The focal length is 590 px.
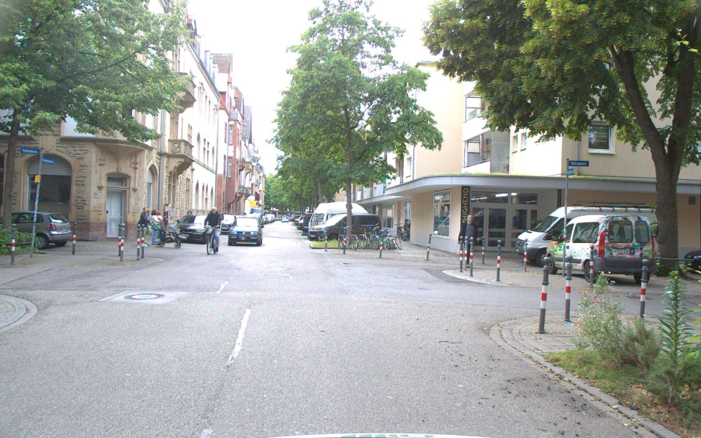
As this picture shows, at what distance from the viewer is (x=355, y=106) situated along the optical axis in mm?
29228

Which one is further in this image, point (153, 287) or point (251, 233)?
point (251, 233)

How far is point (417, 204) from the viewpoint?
3600cm

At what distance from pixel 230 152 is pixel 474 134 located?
127 feet

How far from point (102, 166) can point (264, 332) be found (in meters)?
23.2

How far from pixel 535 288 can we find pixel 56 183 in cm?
2725

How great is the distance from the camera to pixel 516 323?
30.1 ft

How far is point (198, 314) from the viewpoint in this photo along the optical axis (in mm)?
8788

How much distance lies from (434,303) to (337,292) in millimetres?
1913

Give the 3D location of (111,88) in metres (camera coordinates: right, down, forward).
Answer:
(-7.86, -3.87, 18.90)

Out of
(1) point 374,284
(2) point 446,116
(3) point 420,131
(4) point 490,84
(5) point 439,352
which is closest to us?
(5) point 439,352

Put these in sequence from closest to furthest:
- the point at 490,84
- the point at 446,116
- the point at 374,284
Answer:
1. the point at 374,284
2. the point at 490,84
3. the point at 446,116

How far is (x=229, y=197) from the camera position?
67.6 m

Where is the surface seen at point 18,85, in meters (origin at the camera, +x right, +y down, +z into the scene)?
(-9.50, -3.48, 16.59)

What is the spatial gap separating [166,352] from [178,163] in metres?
28.8

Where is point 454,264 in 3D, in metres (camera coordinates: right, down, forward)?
(3.57, 1.70, 21.53)

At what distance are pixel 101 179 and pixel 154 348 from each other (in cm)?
2353

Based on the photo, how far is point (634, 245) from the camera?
50.4 feet

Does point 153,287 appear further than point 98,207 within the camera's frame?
No

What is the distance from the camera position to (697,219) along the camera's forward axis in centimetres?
2727

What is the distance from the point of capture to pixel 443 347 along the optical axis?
6.94m

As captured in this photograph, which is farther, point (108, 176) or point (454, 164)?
point (454, 164)

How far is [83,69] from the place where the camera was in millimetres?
19886
